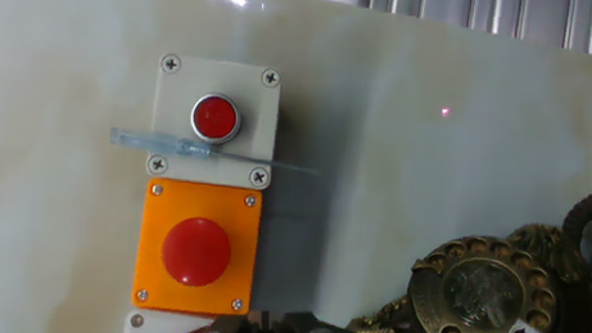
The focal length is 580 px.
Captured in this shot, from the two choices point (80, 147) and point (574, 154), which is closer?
point (80, 147)

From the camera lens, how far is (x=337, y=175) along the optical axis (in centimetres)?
42.7

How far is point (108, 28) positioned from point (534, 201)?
0.34 meters

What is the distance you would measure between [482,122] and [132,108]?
0.848ft

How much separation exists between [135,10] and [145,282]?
198mm

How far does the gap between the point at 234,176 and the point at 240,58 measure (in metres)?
0.12

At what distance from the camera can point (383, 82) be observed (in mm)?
434

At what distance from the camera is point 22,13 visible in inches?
15.84

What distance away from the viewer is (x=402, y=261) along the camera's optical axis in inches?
16.97

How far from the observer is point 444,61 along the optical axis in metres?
0.44

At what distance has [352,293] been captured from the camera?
16.75 inches

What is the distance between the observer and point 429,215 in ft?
1.43

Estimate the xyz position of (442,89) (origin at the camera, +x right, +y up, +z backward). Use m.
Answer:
(0.110, 0.058, -0.439)

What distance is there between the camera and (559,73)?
45.1 centimetres

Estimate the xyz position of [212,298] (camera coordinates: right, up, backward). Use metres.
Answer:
(-0.048, -0.076, -0.332)

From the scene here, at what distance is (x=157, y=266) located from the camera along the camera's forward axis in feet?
1.09

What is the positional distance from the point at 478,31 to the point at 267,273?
0.24m

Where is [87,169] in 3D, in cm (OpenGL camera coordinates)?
(-14.7, -0.2, -40.5)

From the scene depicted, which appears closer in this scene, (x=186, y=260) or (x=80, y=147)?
(x=186, y=260)

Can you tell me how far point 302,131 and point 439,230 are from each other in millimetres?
126

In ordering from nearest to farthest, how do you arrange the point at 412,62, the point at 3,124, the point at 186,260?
the point at 186,260 → the point at 3,124 → the point at 412,62

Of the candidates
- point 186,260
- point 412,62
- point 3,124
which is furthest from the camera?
point 412,62
